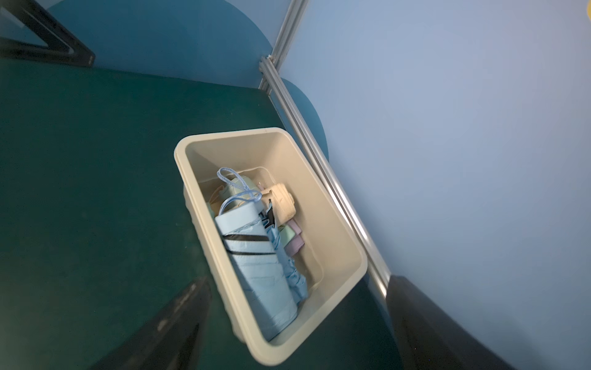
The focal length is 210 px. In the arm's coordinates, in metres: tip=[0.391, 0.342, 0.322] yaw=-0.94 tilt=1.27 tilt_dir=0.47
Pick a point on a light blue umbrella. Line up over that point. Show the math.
Light blue umbrella: at (259, 272)
Where the gripper would land: (197, 357)
Offset right in the image ~ 0.035 m
Offset up in the image ~ 0.073 m
Image right, in the arm's axes = (cos(yaw), sin(yaw)) = (cos(-0.94), sin(-0.94)) = (0.590, -0.808)
Image up, in the arm's axes = (-sin(yaw), cos(yaw)) = (0.808, 0.590)
Move = offset right * image right + offset up * image up = 0.035 * (0.590, -0.808) + 0.073 * (0.808, 0.590) = (0.080, 0.015) m
Goal = tip + move = (0.391, 0.342) + (0.080, 0.015) = (0.471, 0.357) m
Distance to move = sqrt(0.080**2 + 0.015**2) = 0.081 m
Lined up before moving (within 0.02 m)? 0.081 >= 0.02, so no
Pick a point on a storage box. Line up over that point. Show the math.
Storage box: at (230, 134)
Where the gripper would land: (197, 357)
Offset right in the image ~ -0.055 m (measured in the arm's xy plane; from this camera angle, the point appears right of the landing spot)
Offset up in the image ~ 0.257 m
Image right, in the arm's axes = (cos(yaw), sin(yaw)) = (cos(-0.94), sin(-0.94)) = (0.590, -0.808)
Image up, in the arm's axes = (-sin(yaw), cos(yaw)) = (0.808, 0.590)
Move = offset right * image right + offset up * image up = -0.055 * (0.590, -0.808) + 0.257 * (0.808, 0.590) = (0.175, 0.196) m
Goal = tip + move = (0.391, 0.342) + (0.175, 0.196) = (0.566, 0.538) m
Distance to move = sqrt(0.175**2 + 0.196**2) = 0.263 m
Lined up before moving (within 0.02 m)? 0.263 >= 0.02, so no
